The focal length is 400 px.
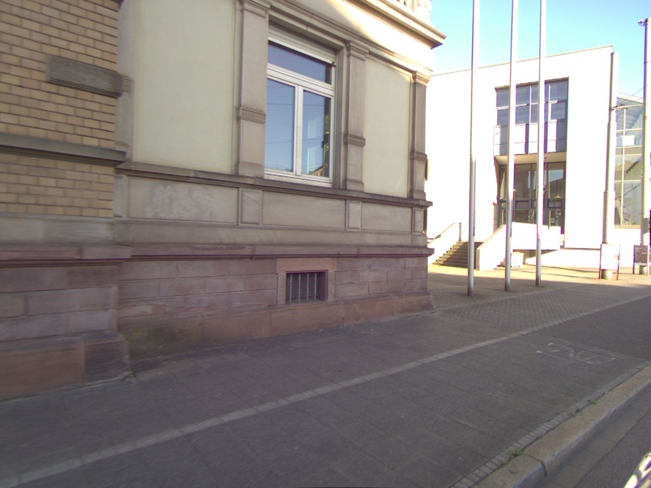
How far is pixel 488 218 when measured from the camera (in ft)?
77.2

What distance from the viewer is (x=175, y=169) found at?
15.3ft

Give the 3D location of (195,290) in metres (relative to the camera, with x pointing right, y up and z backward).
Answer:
(-1.54, -0.54, -4.91)

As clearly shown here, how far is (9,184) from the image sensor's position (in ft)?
11.3

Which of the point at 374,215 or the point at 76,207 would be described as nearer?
the point at 76,207

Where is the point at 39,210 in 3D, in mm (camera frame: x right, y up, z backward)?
(-2422, 277, -3555)

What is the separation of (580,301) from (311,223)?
22.3 feet

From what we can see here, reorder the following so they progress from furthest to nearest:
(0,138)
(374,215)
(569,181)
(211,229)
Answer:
(569,181) → (374,215) → (211,229) → (0,138)

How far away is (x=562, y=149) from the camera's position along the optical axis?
2212 cm

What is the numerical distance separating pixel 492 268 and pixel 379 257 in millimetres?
12029

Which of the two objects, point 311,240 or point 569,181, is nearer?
point 311,240

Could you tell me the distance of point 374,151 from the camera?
6.84m

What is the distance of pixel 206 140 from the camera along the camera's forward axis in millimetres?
5051

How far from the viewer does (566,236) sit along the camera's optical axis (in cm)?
2151

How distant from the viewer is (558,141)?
2190 centimetres

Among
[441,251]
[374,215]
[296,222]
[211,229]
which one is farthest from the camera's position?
[441,251]

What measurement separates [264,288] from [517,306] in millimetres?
5385

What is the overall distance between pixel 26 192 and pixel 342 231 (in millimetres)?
3929

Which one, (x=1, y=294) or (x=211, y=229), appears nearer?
(x=1, y=294)

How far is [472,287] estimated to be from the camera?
10932mm

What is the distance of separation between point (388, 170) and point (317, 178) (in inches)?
57.1

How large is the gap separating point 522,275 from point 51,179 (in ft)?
47.9

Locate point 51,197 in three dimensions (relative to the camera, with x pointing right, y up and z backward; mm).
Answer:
(-2349, 388, -3598)
